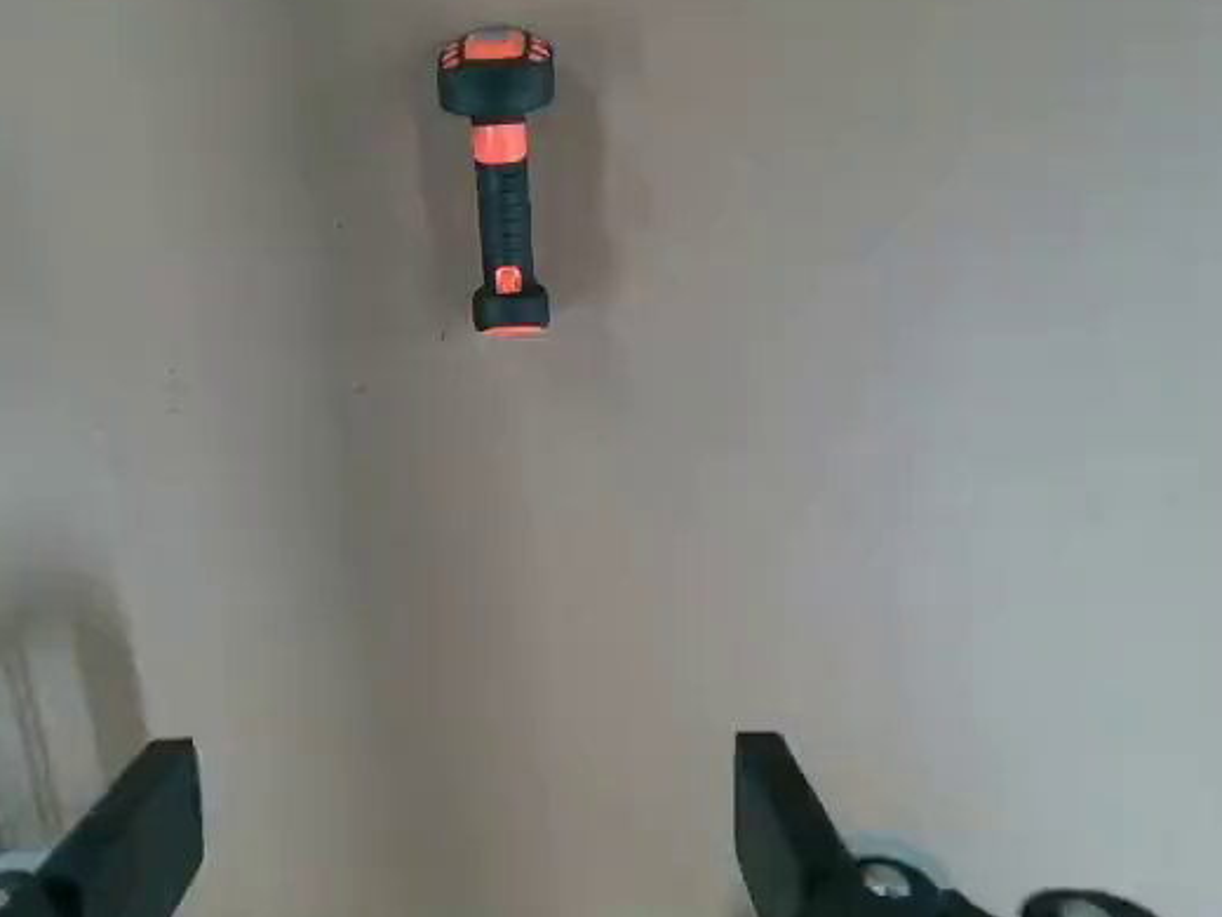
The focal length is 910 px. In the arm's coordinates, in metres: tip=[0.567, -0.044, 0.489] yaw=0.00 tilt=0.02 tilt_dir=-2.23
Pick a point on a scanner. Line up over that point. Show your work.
Scanner: at (499, 175)
Going straight down, the gripper lands at: (524, 405)
Gap right in the image: about -0.012 m
Gap up in the image: about 0.146 m
Image right, in the arm's axes = (cos(yaw), sin(yaw)) = (cos(0.00), sin(0.00)) = (1.000, 0.000)
Image up, in the arm's axes = (-sin(yaw), cos(yaw)) = (0.000, 1.000)
Move = gap right * image right + gap up * image up = -0.012 * (1.000, 0.000) + 0.146 * (0.000, 1.000) = (-0.012, 0.146) m
New position = tip + move = (0.567, -0.044) + (-0.012, 0.146) = (0.555, 0.102) m
Length of the move = sqrt((-0.012)^2 + 0.146^2) = 0.146 m
Lined up before moving (within 0.02 m)? 0.146 >= 0.02, so no
